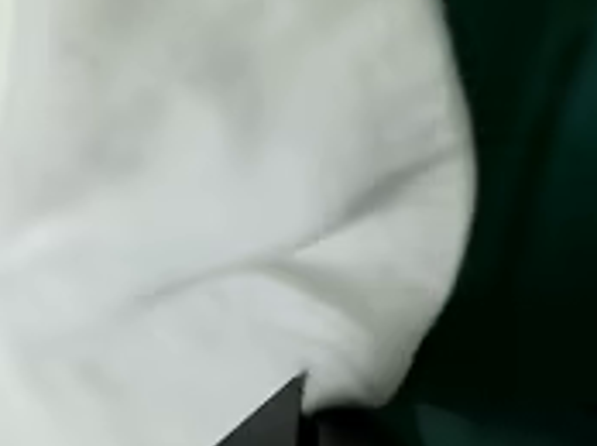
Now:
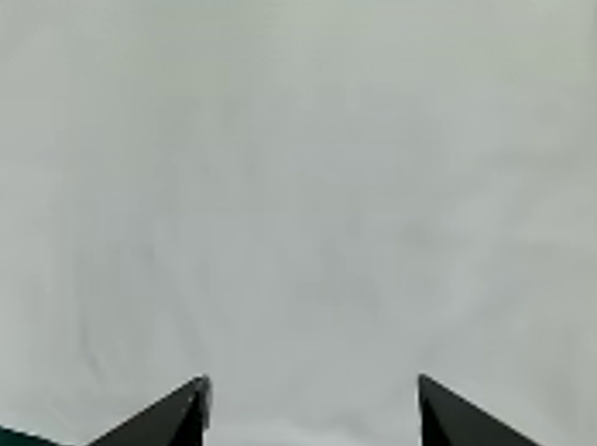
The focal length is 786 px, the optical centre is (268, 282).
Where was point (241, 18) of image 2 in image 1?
out of view
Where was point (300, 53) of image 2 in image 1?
out of view
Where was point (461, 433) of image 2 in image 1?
on the gripper
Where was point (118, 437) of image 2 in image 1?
on the gripper
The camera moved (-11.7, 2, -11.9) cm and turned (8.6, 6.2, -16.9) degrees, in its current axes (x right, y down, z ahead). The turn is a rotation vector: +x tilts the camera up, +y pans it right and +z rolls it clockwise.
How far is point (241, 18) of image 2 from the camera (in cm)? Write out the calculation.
In image 1: out of view, so can't triangulate
Depth ≈ 35.3 cm
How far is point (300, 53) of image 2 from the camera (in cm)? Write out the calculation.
In image 1: out of view, so can't triangulate
Depth ≈ 34.1 cm
